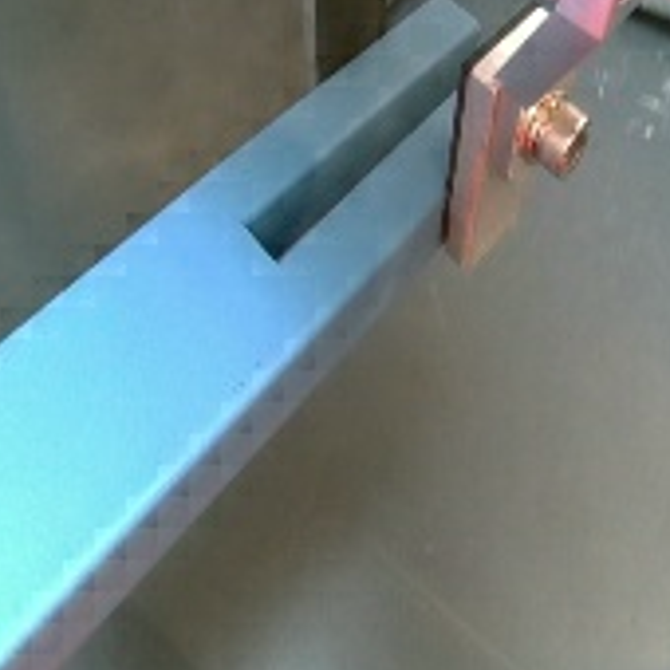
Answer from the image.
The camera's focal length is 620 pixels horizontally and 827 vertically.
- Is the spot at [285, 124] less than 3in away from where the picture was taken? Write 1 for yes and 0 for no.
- 0
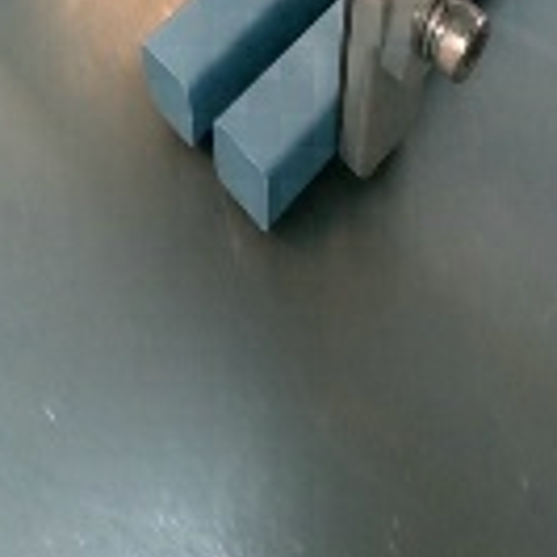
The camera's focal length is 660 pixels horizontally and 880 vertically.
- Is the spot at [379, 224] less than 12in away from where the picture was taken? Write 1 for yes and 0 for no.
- 1
